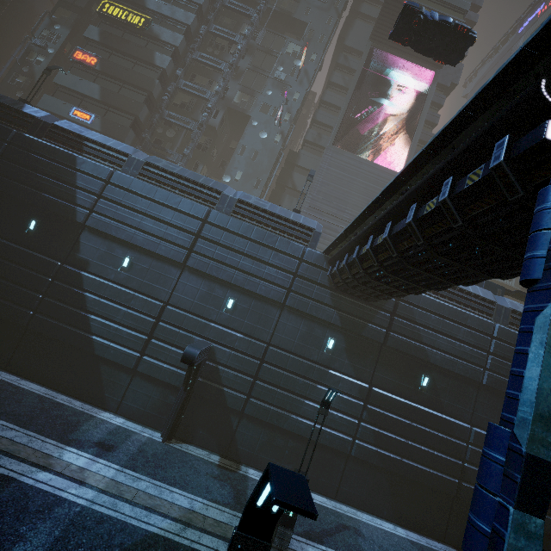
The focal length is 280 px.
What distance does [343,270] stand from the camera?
535 inches

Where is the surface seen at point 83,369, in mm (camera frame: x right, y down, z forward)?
(-9904, 4852, 14180)

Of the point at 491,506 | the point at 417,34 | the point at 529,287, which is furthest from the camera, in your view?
the point at 417,34

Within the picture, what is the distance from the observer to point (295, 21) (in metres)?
34.5

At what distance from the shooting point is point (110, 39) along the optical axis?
92.6ft

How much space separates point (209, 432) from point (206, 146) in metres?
29.6

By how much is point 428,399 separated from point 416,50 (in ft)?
65.9

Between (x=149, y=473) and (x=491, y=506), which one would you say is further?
(x=149, y=473)

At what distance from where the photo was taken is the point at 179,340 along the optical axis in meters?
14.6

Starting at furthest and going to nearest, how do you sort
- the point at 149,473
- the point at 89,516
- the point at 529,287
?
the point at 149,473, the point at 89,516, the point at 529,287

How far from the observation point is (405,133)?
47688 mm

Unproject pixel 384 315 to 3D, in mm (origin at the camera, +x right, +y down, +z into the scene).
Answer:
(6205, 2281, 15695)

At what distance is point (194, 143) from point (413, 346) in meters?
26.7

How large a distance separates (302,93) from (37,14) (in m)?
39.3

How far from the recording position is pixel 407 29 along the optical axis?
15.6 metres

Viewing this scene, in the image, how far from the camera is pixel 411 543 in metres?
13.0

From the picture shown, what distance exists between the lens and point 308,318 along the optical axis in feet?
51.0

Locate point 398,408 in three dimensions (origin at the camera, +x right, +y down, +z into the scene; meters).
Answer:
(6.63, 7.19, 14.88)

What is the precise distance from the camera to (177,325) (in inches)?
579

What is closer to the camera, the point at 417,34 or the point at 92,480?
the point at 92,480

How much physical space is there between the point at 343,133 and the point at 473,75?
47.7 metres

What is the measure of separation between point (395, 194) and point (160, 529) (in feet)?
41.3

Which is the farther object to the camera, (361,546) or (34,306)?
(34,306)
